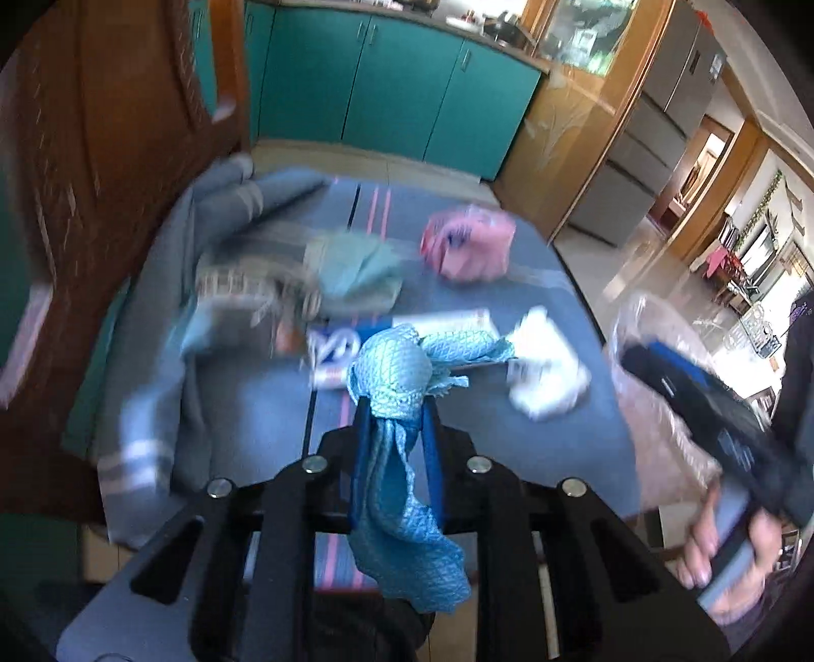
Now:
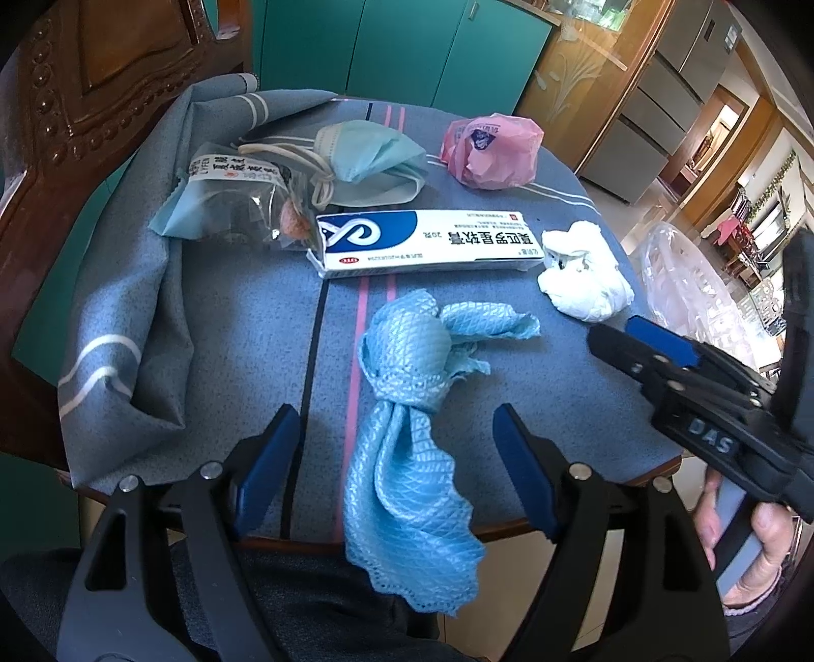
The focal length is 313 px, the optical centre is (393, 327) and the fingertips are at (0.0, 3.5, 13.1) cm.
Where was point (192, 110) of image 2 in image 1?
[193, 212]
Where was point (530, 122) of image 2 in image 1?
[502, 217]
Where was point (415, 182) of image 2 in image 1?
[393, 288]
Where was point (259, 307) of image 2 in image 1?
[262, 409]
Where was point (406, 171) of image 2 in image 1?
[385, 280]
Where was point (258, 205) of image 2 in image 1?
[259, 321]
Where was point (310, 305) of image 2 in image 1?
[302, 408]
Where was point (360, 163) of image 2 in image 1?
[344, 278]
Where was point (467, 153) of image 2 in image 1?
[442, 253]
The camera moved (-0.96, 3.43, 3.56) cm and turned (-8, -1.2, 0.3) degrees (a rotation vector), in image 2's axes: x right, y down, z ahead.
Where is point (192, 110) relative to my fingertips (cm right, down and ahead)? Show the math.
Match in image 1: (193, 212)
Lens distortion: too large to triangulate
Estimated depth: about 13.1 cm
Right of the camera: about -12.9 cm
Down from the camera: about -13.8 cm
From the fingertips = (right, down, depth) - fingertips = (-12.9, -13.8, 13.1) - (0.0, 3.5, 13.1) = (-12.9, -17.3, 0.0) cm
Between the fingers? no
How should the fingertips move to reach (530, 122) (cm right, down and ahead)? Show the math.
Match in image 1: (502, 217)
Lens distortion: too large to triangulate
Estimated depth: about 18.8 cm
Right of the camera: about 10.7 cm
Down from the camera: about -16.0 cm
From the fingertips = (right, down, depth) - fingertips = (10.7, -16.0, 18.8) - (0.0, 3.5, 13.1) = (10.7, -19.5, 5.7) cm
Between the fingers? no
